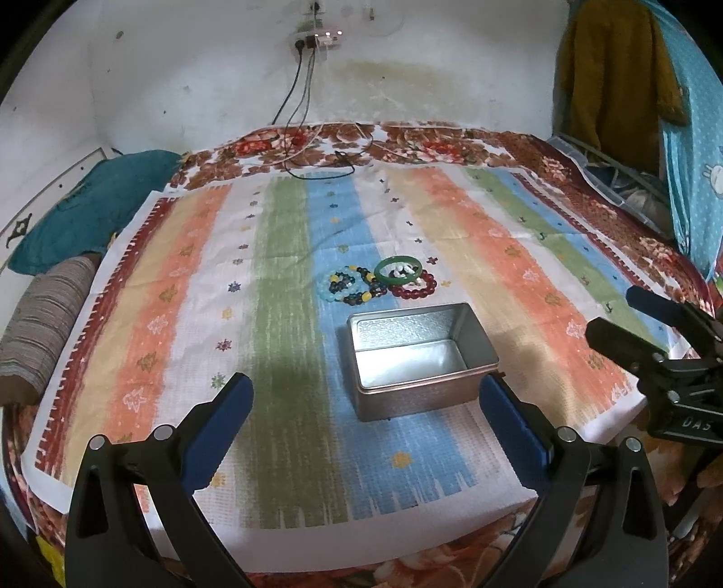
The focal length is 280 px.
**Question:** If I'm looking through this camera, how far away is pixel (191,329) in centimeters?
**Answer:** 34.0 centimeters

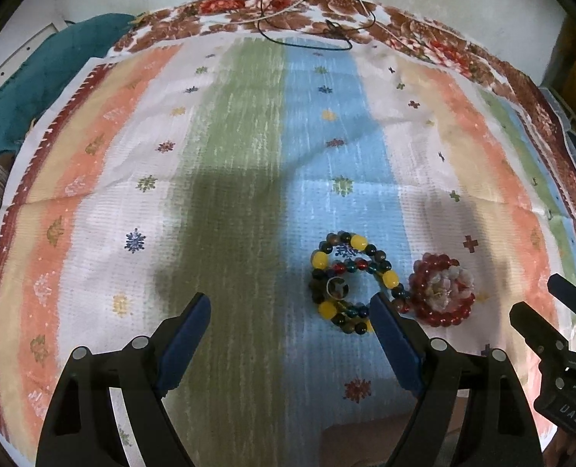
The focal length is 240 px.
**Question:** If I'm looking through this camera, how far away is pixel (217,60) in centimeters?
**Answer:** 31.0 centimeters

